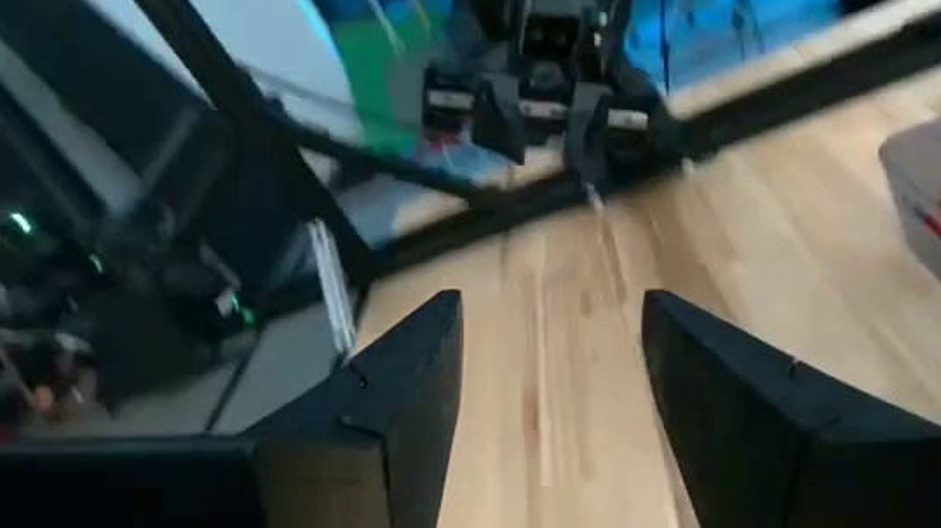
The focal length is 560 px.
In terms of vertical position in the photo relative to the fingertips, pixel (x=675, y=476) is further down.
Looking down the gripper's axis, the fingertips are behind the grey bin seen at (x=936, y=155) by 27.1 centimeters.
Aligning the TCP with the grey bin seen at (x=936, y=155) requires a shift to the right.
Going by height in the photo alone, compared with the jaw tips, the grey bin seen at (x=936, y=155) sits higher.
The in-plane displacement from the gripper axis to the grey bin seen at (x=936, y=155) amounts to 27.9 centimeters right and 4.0 centimeters down.
